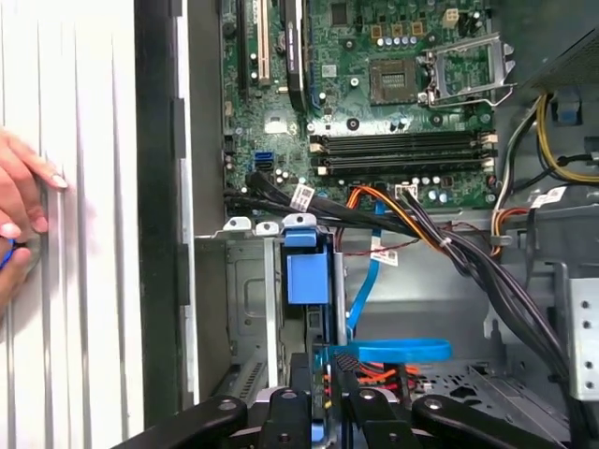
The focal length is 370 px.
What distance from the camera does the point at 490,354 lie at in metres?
0.338

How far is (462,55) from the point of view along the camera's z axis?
0.332 meters

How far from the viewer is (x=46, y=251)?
377 mm

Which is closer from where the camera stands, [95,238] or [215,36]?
[215,36]

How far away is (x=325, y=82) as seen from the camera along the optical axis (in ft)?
1.121

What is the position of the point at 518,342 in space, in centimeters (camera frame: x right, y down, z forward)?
(16.9, 8.7, 28.1)

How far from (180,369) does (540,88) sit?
339 millimetres

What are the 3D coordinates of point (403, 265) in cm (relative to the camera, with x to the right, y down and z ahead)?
(10.0, 3.4, 34.9)

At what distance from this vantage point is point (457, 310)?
343 mm

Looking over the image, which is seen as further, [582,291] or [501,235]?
[501,235]

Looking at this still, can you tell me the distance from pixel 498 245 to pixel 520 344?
0.278 feet

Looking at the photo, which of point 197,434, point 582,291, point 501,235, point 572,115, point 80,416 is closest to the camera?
point 197,434

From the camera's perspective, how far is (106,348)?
0.369 metres

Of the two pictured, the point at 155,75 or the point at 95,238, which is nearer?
the point at 155,75

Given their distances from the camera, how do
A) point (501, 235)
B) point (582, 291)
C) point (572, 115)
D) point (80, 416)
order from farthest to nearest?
point (80, 416), point (572, 115), point (501, 235), point (582, 291)

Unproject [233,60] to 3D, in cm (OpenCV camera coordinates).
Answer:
(-6.0, -15.8, 34.6)

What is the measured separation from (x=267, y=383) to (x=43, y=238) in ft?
0.909

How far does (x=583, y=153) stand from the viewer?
1.089 ft

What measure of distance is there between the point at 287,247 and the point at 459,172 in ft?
0.680

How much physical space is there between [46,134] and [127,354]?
0.241 meters

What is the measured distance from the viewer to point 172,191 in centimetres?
18.8

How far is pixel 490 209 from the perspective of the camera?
33.3 cm

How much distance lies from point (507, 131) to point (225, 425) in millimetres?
348
